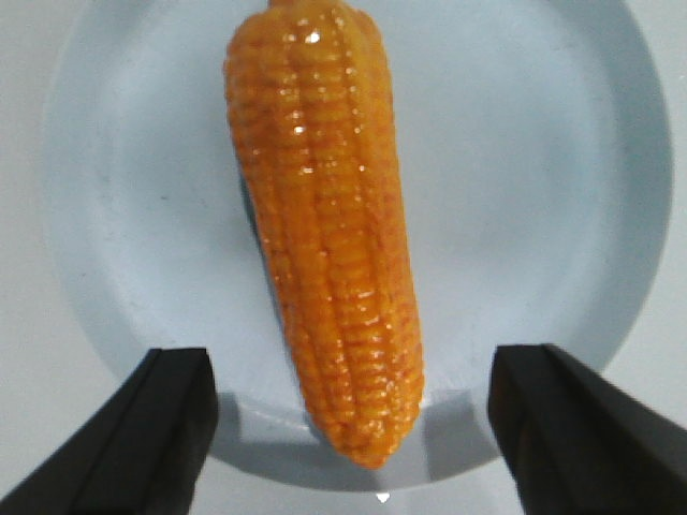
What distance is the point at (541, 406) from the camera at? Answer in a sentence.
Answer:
The camera is separated from the point at (541, 406) by 9.1 cm.
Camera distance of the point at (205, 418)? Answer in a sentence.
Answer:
Along the camera's viewing axis, the point at (205, 418) is 10.4 cm out.
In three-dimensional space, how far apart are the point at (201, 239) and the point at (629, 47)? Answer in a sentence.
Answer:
The segment joining the point at (201, 239) and the point at (629, 47) has a length of 14.8 cm.
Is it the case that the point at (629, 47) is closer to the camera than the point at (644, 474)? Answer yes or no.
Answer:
no
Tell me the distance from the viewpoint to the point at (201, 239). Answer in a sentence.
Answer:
The point at (201, 239) has a depth from the camera of 17.8 cm.
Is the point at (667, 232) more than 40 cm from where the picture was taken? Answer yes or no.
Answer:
no
